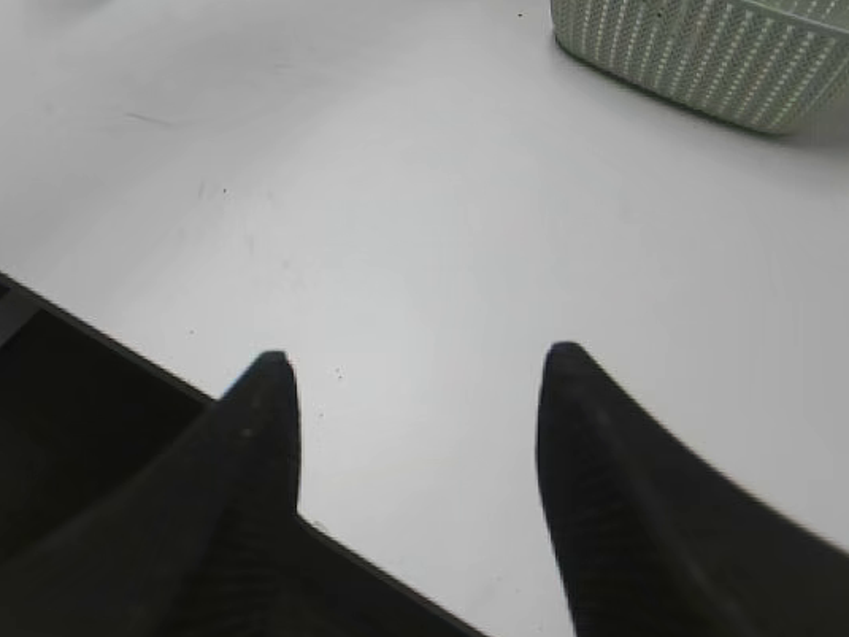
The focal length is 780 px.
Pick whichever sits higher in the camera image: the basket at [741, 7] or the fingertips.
The basket at [741, 7]
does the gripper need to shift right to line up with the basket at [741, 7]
Yes
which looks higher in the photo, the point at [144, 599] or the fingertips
The fingertips
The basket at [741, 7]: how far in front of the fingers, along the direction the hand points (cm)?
32 centimeters
